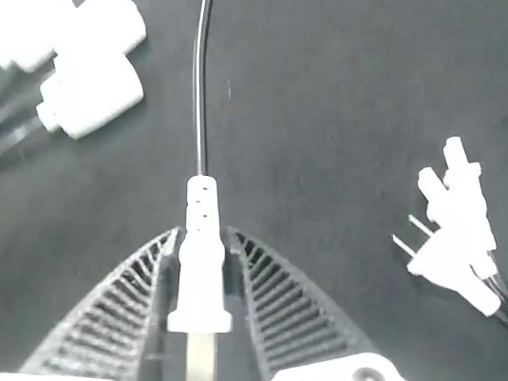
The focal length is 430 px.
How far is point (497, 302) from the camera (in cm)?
19.2
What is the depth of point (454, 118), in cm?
22.7
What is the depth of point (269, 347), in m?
0.086
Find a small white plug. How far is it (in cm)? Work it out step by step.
Pixel: (106, 22)
Edge pixels: (77, 8), (117, 53)
Apparent span = sqrt((117 - 77)**2 + (53 - 8)**2) = 60 px
Actual span ~ 3.5 cm
Distance from the camera = focal length * actual span / apparent span = 430 * 3.5 / 60 = 25.1 cm
